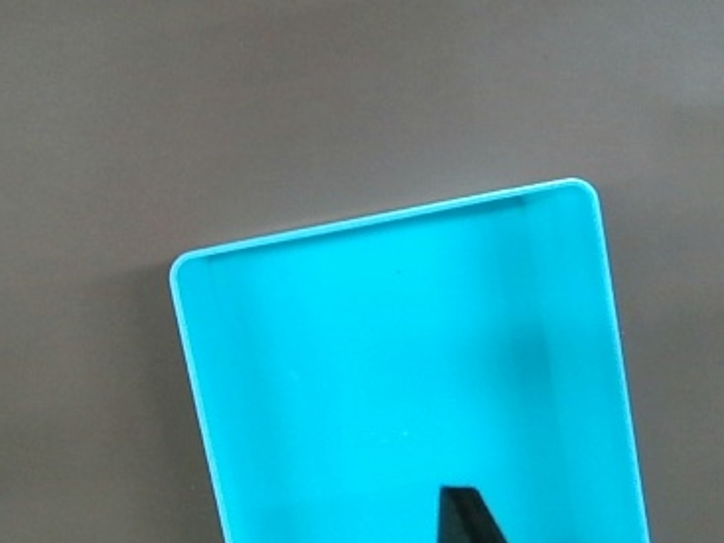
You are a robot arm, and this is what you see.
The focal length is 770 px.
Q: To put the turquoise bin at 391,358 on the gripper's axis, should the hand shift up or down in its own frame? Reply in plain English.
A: For pointing at the turquoise bin at 391,358, the required vertical shift in the tool frame is down.
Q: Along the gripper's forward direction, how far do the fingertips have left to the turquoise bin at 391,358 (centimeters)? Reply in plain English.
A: In the gripper's forward direction, the gap from the tips to the turquoise bin at 391,358 measures 35.3 centimeters.
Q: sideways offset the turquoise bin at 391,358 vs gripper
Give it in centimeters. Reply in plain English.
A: The arm's lateral step to align the jaws with the turquoise bin at 391,358 is 9.7 centimeters right.
